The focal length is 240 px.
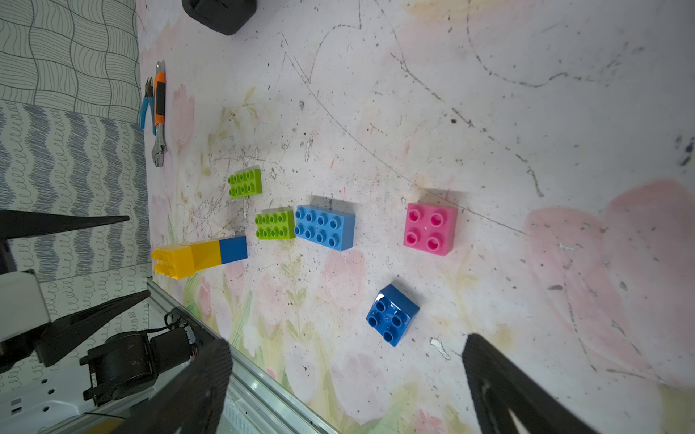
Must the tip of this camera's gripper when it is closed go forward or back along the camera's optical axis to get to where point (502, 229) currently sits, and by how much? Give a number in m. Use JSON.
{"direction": "forward", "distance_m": 0.070}

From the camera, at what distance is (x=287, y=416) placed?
1.061 ft

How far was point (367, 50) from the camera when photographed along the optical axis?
0.219m

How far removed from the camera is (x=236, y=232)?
0.375 m

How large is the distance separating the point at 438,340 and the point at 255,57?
0.367m

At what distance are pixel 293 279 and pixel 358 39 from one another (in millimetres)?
251

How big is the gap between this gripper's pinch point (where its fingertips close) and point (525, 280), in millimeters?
135

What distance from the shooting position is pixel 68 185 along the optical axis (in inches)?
21.69

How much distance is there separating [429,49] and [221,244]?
0.317 m

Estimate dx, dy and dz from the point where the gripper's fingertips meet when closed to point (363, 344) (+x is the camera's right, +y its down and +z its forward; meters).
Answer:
(0.018, 0.072, 0.148)

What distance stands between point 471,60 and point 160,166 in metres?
0.632

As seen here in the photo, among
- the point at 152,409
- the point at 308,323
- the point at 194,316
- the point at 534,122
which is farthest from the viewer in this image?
the point at 194,316

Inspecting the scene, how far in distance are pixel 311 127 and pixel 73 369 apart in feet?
1.619

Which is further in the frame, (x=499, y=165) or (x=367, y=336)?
(x=367, y=336)

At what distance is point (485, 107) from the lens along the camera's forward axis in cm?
16.7

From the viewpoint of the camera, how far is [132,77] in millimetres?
627

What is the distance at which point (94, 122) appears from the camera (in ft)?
1.894

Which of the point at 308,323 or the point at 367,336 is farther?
the point at 308,323

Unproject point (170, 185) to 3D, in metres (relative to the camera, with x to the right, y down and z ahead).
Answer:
(-0.382, -0.054, 0.532)

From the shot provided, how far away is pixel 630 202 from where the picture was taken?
0.129 meters

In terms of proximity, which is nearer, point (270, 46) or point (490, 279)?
point (490, 279)

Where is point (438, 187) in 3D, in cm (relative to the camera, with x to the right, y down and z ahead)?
(7.3, -1.8, 18.9)

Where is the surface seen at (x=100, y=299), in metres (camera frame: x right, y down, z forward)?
(-0.615, 0.206, 0.612)

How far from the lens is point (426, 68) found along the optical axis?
0.619 feet

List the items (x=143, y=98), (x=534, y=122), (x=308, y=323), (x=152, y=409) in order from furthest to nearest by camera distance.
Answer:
(x=143, y=98) → (x=308, y=323) → (x=534, y=122) → (x=152, y=409)

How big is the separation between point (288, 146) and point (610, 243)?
280mm

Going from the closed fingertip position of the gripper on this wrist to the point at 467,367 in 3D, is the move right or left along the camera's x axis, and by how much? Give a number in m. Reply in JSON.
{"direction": "right", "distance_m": 0.048}
